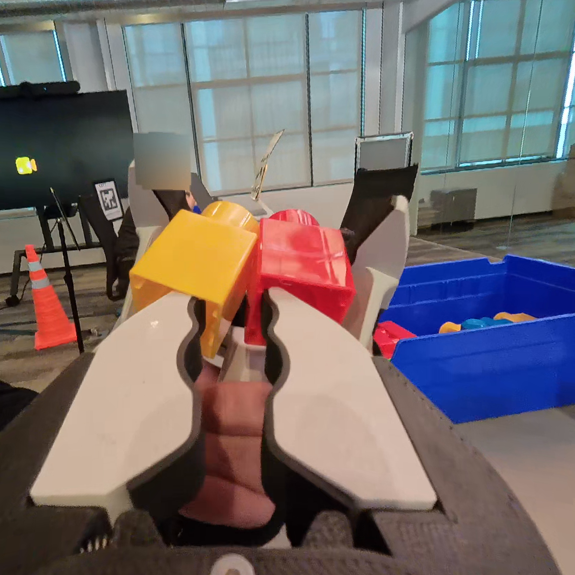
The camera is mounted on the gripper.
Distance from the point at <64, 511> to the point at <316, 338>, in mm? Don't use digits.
Sixty-eight millimetres.
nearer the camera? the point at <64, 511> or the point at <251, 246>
The point at <64, 511>.
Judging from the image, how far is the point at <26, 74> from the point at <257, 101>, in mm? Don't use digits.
Two thousand six hundred eighty-seven millimetres.
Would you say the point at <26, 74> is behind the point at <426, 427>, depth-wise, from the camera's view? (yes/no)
Yes.
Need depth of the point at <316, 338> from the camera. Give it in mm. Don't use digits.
One hundred two millimetres.
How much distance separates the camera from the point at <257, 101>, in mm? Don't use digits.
Five thousand twenty-one millimetres.
